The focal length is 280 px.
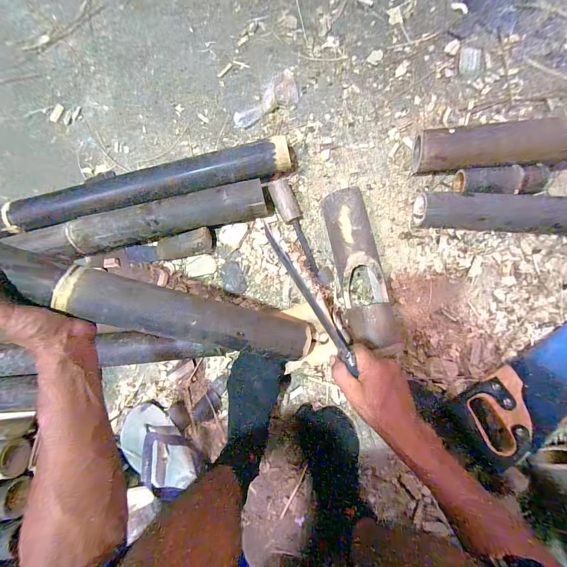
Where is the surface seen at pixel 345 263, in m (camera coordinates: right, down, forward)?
(0.111, -0.038, 0.523)

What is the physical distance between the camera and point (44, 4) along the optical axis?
0.625 m

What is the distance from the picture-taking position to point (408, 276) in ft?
1.832

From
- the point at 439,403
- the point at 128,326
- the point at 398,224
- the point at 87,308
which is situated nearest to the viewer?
the point at 87,308

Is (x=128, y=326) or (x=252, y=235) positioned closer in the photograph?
(x=128, y=326)

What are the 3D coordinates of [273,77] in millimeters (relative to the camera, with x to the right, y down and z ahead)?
(-23, -434, 595)

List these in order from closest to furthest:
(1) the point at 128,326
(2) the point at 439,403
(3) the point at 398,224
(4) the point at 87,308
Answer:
(4) the point at 87,308
(1) the point at 128,326
(2) the point at 439,403
(3) the point at 398,224

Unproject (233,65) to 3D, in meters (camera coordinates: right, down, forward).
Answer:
(-0.109, -0.470, 0.607)

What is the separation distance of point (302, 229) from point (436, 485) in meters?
0.496

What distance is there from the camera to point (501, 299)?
1.788ft

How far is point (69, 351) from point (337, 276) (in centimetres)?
43.4

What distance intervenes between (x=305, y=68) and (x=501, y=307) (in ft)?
2.032

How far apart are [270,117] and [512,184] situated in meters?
0.474

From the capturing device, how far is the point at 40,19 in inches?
24.45

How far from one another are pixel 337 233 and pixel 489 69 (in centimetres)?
46.7

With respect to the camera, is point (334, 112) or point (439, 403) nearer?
point (439, 403)

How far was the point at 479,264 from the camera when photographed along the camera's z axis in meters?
0.551

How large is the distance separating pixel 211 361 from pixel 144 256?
0.840 feet

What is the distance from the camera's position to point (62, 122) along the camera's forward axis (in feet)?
2.016

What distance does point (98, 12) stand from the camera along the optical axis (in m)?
0.629

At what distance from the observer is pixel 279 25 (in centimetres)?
61.3

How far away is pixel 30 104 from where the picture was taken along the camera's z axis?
61.2 cm

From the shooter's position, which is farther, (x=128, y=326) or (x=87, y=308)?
(x=128, y=326)
